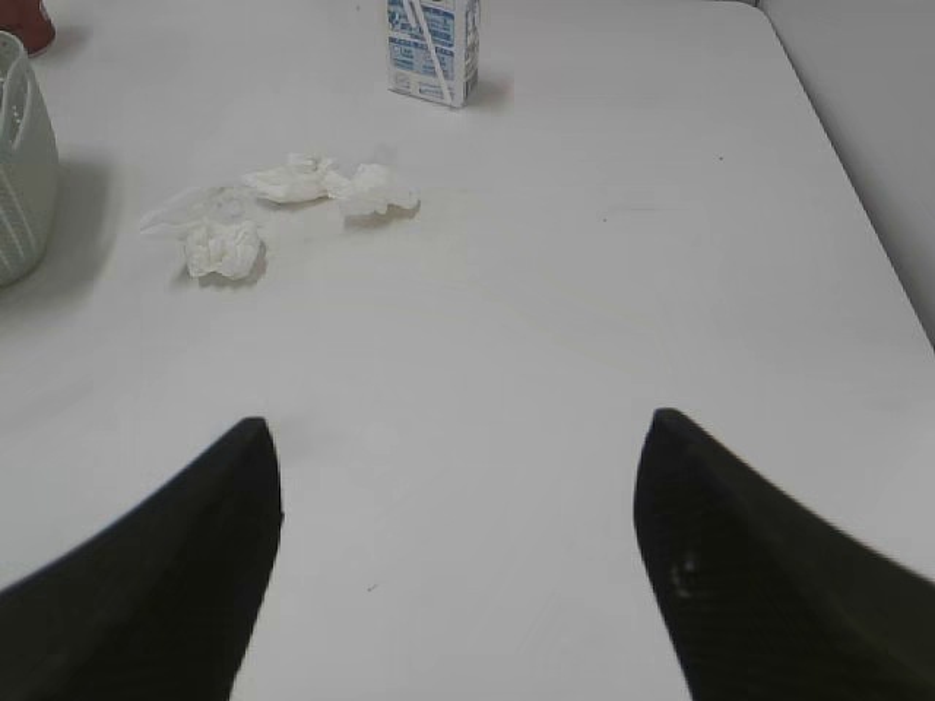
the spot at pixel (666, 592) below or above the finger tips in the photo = below
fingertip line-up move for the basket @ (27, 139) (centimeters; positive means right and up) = (-23.7, +0.0)
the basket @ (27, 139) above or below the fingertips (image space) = above
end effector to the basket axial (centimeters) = 31.5
